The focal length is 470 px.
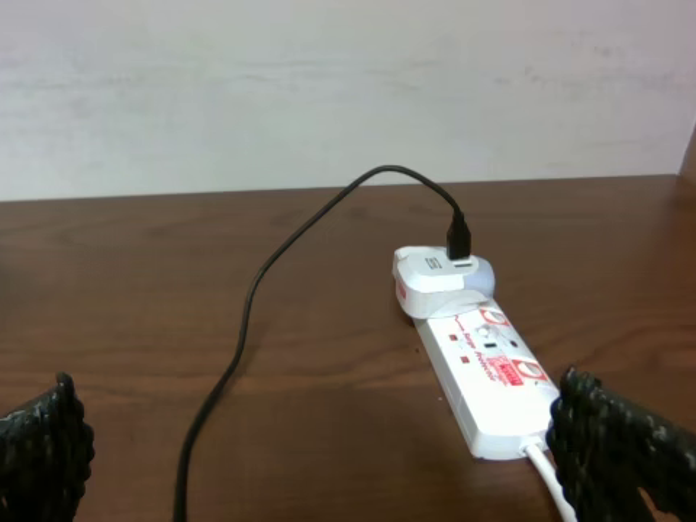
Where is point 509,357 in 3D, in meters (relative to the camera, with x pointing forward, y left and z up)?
(0.319, -0.106, -0.064)

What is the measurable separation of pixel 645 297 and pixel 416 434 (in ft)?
0.88

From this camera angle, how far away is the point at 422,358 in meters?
0.35

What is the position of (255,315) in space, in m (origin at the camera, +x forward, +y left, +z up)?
(0.388, 0.077, -0.045)

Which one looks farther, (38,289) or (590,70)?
(590,70)

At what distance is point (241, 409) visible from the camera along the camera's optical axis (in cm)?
30.4

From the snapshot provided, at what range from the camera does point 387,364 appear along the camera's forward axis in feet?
1.13

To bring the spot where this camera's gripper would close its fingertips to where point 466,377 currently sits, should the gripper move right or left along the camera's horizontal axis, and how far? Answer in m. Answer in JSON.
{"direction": "right", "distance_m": 0.082}

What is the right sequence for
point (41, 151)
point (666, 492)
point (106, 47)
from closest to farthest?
point (666, 492) → point (106, 47) → point (41, 151)

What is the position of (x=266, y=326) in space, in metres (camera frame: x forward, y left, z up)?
(0.375, 0.066, -0.053)

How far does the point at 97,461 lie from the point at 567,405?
0.27 m

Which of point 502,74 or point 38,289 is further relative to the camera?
point 502,74

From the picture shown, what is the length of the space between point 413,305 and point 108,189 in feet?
1.44

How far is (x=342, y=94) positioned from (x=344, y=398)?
1.261ft

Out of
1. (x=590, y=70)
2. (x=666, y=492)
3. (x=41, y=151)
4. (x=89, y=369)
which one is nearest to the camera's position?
(x=666, y=492)

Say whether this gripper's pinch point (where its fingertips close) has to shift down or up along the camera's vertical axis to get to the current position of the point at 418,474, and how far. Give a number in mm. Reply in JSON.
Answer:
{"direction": "down", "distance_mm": 87}

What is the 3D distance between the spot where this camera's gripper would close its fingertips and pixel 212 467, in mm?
205

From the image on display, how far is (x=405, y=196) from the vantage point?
1.952 ft

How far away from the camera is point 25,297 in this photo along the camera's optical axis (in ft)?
1.31

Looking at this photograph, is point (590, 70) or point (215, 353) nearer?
point (215, 353)

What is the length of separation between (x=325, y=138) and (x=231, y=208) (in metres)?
0.15

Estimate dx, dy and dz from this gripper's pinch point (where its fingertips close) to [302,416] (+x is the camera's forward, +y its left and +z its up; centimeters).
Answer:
(20.7, 2.2, -6.6)

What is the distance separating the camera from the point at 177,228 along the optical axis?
51.8 centimetres

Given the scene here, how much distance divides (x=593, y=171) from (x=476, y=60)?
0.24 metres

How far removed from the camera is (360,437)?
289 mm

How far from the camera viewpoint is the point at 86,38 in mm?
490

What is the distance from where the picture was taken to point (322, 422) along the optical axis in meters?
0.30
